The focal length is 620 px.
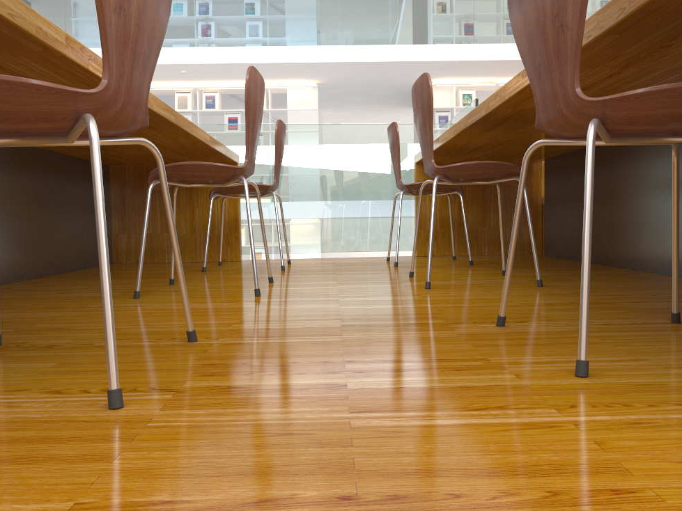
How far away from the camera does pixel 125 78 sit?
2.93ft

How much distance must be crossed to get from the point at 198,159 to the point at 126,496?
113 inches

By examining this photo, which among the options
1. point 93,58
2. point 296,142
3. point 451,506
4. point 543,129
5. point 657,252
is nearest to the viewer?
point 451,506

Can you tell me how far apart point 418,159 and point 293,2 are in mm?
5608

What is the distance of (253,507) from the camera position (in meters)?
0.48

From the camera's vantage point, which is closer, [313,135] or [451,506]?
[451,506]

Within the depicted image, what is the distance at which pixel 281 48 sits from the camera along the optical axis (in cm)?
819

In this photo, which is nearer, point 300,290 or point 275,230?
point 300,290

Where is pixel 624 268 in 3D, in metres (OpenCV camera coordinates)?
(1.19, 0.05, 2.60)

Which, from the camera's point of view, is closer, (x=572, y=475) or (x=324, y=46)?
(x=572, y=475)

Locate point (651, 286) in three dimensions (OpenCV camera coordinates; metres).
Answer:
(0.97, 0.10, 1.92)

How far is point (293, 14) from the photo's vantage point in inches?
326

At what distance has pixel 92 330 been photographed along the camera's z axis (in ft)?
4.25

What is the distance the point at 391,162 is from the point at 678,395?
3.06 meters

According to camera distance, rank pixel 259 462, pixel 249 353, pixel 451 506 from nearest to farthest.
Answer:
pixel 451 506, pixel 259 462, pixel 249 353

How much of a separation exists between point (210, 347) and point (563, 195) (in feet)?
8.64

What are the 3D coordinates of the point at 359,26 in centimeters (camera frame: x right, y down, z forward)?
(25, -307, 829)

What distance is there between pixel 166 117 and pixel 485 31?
7283 mm

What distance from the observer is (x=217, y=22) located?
8263 millimetres

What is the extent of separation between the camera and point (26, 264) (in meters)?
2.52

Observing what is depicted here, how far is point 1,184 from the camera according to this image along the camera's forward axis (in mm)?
2345

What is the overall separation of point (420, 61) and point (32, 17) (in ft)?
25.1

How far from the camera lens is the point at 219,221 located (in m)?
3.52
